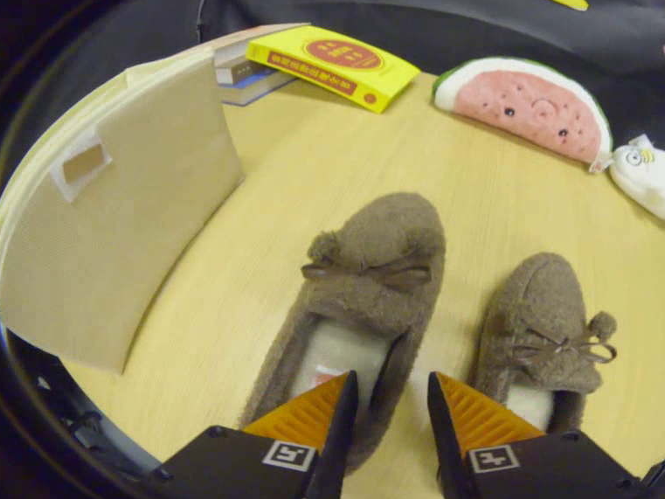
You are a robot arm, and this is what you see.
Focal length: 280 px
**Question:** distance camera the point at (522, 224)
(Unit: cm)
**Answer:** 24.3 cm.

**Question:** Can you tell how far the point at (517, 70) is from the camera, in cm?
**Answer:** Somewhere near 25.6 cm.

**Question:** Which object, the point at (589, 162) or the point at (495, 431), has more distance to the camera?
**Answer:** The point at (589, 162) is further away.

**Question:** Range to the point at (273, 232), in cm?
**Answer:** The camera is 24.1 cm from the point at (273, 232).

